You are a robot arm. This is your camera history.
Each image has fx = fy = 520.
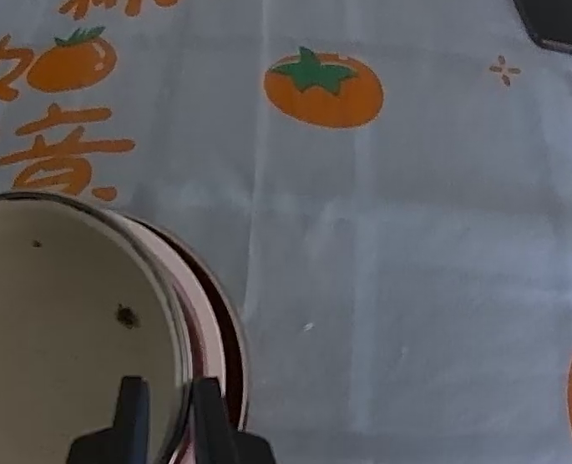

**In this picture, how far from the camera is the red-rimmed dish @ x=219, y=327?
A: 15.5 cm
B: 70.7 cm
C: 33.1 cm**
A

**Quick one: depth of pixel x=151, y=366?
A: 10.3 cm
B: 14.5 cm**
B

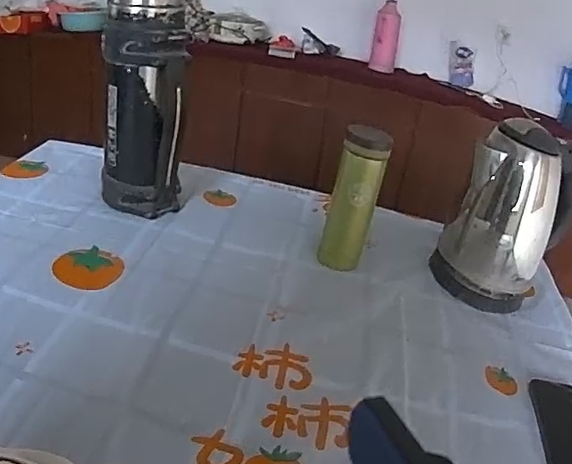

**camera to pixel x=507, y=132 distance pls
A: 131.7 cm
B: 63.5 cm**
B

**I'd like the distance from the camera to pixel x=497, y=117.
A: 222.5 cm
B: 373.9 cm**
A

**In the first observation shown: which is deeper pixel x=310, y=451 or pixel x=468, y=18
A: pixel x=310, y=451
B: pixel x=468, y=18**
B

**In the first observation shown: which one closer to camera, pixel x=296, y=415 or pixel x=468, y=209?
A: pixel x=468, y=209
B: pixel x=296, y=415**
B

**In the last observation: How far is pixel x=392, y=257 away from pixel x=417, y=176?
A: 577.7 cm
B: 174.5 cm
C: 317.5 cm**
B

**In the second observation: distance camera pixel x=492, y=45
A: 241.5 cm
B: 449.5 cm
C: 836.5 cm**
A

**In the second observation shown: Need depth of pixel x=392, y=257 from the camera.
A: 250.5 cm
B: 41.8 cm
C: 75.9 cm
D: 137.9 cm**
C

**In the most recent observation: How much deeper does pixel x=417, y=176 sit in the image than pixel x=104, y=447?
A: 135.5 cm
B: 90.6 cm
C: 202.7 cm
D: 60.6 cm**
C

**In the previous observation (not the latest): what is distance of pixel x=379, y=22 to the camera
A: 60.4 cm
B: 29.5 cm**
B

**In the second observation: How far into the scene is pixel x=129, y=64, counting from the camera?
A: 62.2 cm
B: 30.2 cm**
A

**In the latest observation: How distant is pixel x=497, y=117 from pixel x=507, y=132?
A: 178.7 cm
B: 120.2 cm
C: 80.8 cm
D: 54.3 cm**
A

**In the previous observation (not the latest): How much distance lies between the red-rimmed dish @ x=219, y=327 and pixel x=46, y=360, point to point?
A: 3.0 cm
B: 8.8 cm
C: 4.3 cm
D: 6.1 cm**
D

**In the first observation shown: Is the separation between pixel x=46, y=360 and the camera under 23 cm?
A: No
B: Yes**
B

